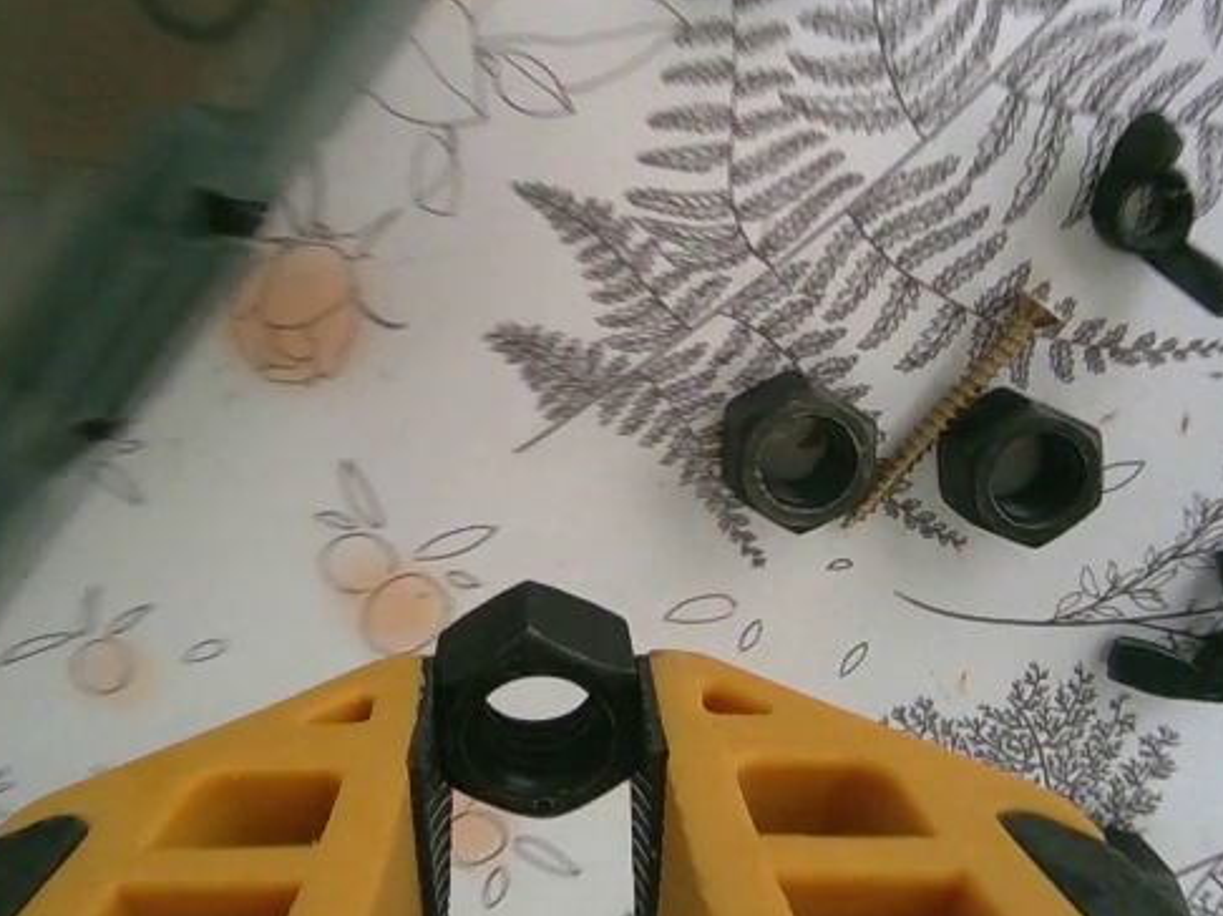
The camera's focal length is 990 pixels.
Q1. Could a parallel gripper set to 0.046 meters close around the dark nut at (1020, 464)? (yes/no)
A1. Yes

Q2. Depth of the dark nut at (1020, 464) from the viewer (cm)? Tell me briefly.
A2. The distance between the lens and the dark nut at (1020, 464) is 13.2 centimeters.

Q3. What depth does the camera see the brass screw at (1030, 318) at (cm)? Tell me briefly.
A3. The z-distance from the camera to the brass screw at (1030, 318) is 12.7 centimeters.

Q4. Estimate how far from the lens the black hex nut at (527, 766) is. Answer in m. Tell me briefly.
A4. From the viewpoint of this photo, the black hex nut at (527, 766) is 0.094 meters away.

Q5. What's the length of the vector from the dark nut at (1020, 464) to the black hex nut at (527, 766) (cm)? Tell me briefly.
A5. Straight-line distance, the dark nut at (1020, 464) to the black hex nut at (527, 766): 8.0 centimeters.

